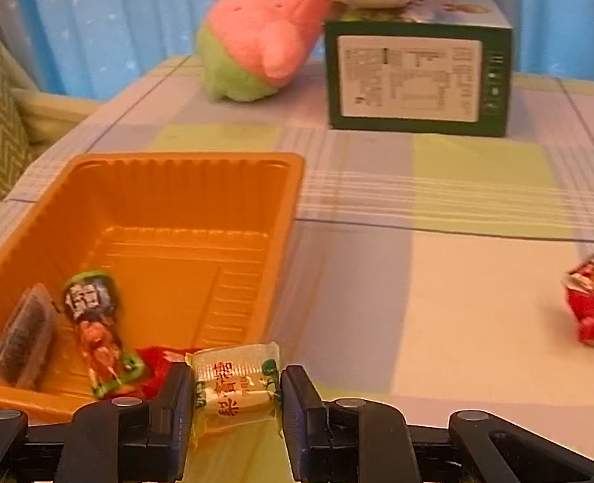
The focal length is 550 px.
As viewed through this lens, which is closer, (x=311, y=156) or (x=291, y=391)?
(x=291, y=391)

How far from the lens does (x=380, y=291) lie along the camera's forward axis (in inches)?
16.43

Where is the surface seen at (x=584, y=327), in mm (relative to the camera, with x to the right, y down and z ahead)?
(194, 57, 339)

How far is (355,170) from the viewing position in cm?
55.0

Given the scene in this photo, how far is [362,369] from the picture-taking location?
0.360 m

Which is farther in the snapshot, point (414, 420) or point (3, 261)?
point (3, 261)

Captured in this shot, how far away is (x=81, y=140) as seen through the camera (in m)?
0.648

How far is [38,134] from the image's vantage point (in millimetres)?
1306

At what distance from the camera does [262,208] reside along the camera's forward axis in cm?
47.0

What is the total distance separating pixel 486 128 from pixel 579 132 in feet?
0.416

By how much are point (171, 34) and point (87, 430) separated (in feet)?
3.944

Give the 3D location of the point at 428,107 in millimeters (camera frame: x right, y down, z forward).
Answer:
(145, -145, 588)

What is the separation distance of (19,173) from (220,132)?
2.772 ft

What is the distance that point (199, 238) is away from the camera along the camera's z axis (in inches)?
18.91

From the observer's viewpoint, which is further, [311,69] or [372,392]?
[311,69]

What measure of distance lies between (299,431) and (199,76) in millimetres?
765

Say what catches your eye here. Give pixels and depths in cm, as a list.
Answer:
- soft yellow candy [234,386]: 13.6 cm

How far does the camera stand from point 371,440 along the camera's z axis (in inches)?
3.35
